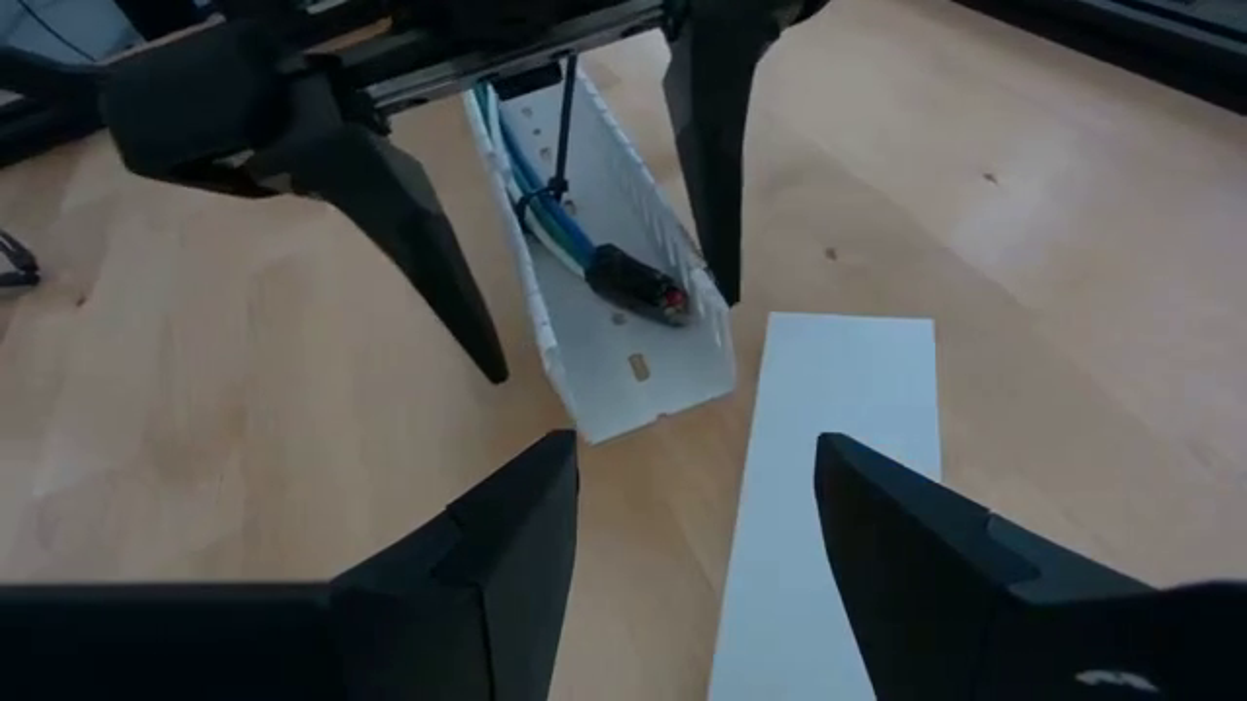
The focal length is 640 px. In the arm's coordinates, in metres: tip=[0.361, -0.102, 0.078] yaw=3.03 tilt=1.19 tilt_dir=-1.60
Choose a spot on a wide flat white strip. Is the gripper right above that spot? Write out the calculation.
Wide flat white strip: at (784, 516)
Spot straight below the gripper: (734, 641)
Offset right in the picture ≈ 0.019 m
Offset up in the picture ≈ 0.032 m
Picture right, in the arm's axes = (cos(yaw), sin(yaw)) = (cos(3.03), sin(3.03)) = (-0.994, 0.111)
Picture up, in the arm's axes = (-sin(yaw), cos(yaw)) = (-0.111, -0.994)
Move = offset right × picture right + offset up × picture up = 0.019 × (-0.994, 0.111) + 0.032 × (-0.111, -0.994) = (-0.022, -0.030) m
New position = tip + move = (0.361, -0.102) + (-0.022, -0.030) = (0.339, -0.132) m
Distance to move = √((-0.022)² + (-0.030)²) = 0.037 m
Lined up (within 0.02 m)? 0.037 ≥ 0.02, so no
